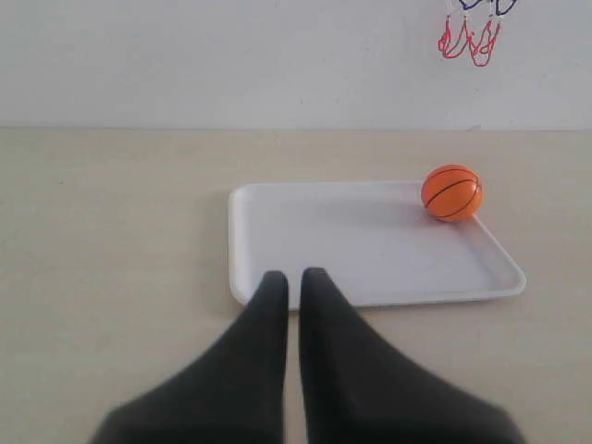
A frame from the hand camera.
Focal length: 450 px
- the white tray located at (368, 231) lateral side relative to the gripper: right
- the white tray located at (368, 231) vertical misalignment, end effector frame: down 0.121 meters
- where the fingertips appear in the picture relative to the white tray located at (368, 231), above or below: below
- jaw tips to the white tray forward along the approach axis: 0.326 meters
